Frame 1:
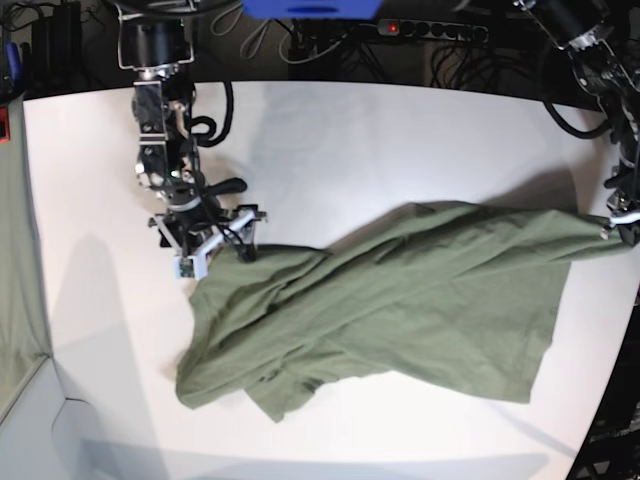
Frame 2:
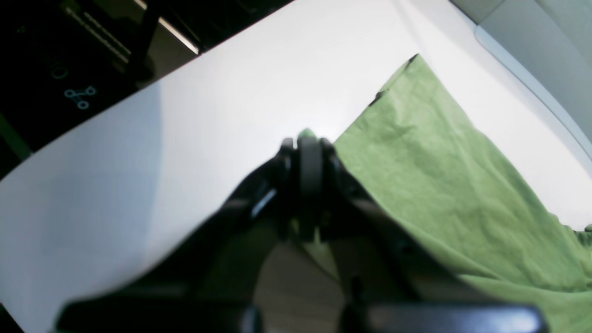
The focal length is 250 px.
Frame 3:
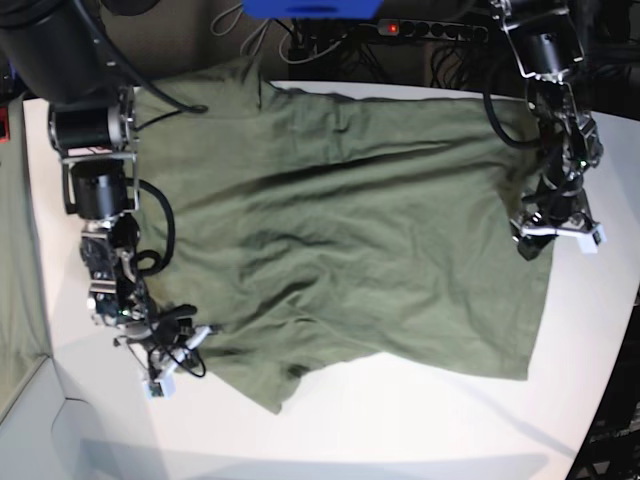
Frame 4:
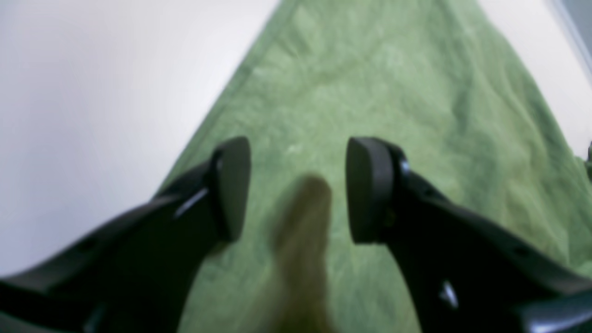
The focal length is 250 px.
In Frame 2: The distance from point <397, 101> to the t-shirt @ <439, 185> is five inches.
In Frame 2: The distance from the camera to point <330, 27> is fifteen inches.
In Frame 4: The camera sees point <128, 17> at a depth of five inches.
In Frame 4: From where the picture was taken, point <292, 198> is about six inches away.
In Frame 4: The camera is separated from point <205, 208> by three inches.
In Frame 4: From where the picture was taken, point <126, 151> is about four inches away.
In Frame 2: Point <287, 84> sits twelve inches from the camera.
